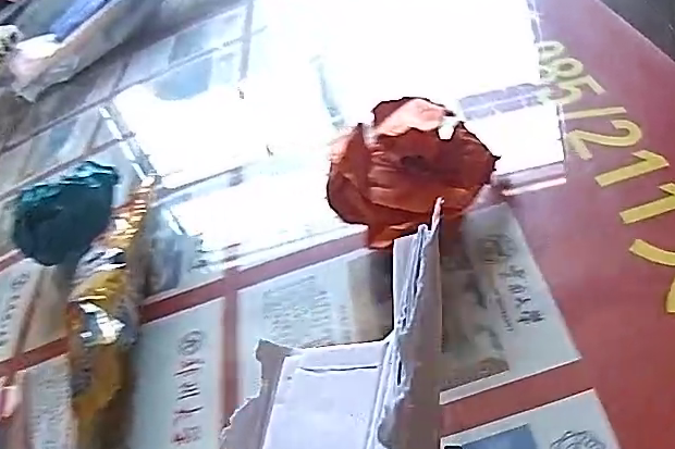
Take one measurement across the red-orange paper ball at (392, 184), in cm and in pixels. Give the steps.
Real span ≈ 4.6 cm
Endpoints: (355, 222), (458, 119)
Apparent span = √((458 − 355)² + (222 − 119)²) = 146 px
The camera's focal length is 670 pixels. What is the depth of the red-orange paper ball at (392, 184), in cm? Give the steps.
Depth = focal length × real span ÷ apparent span = 670 × 4.6 ÷ 146 = 21.1 cm
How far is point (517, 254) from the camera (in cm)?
20.4
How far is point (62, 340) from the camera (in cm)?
24.3
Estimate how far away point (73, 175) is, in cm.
26.3
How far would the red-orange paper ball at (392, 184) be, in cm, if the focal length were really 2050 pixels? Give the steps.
Depth = focal length × real span ÷ apparent span = 2050 × 4.6 ÷ 146 = 64.6 cm
